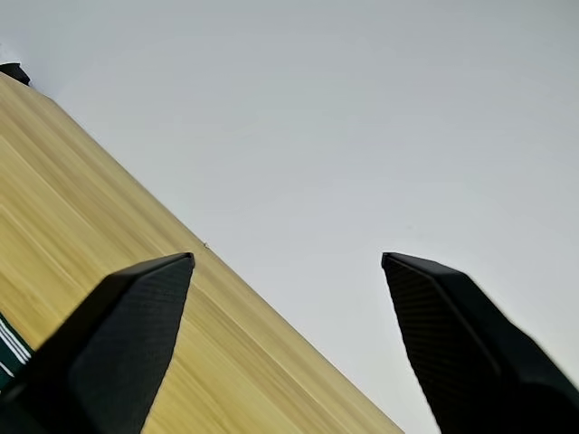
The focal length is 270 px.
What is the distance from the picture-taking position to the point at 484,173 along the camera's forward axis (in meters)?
0.71

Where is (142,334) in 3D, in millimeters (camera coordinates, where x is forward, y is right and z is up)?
(71, -38, -26)

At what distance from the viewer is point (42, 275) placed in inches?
12.83

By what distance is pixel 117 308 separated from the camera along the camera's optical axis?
0.06 metres

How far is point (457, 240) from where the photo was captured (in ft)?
2.37

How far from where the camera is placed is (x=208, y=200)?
81.4cm

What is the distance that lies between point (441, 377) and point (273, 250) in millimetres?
728

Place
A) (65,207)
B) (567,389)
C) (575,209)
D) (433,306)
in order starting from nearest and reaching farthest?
(567,389)
(433,306)
(65,207)
(575,209)

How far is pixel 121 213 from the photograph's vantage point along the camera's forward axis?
1.964 ft

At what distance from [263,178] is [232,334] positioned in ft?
1.45

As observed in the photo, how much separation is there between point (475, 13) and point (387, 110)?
12.90 inches

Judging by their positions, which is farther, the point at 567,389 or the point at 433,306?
the point at 433,306

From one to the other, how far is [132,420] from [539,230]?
922 mm

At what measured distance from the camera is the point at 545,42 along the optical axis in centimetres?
67.7

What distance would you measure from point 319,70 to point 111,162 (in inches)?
25.87

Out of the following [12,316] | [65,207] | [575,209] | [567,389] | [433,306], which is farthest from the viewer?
[575,209]

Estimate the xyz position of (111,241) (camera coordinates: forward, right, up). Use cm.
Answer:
(48.9, -31.5, -1.3)

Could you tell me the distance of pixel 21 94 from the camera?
0.72 metres

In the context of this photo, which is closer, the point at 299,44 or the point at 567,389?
the point at 567,389

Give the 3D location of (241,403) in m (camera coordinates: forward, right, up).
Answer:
(0.391, -0.069, -0.241)

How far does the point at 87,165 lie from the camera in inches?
26.70

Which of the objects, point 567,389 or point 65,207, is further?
point 65,207

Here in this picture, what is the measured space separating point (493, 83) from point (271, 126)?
58.4 cm
